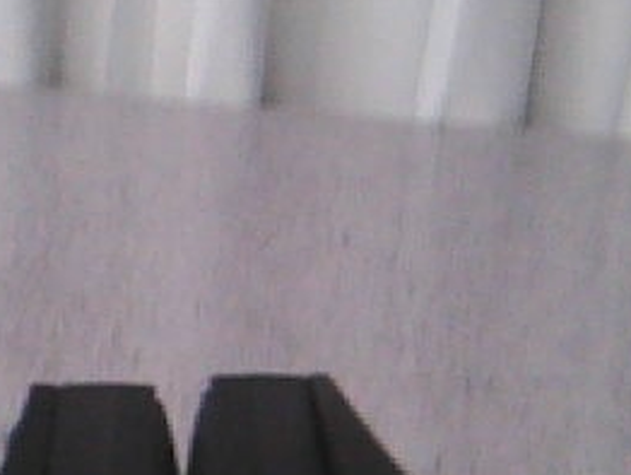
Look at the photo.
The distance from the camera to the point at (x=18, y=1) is 0.692 meters.
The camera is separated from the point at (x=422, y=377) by 0.416 meters.
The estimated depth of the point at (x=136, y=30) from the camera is 0.725 meters.
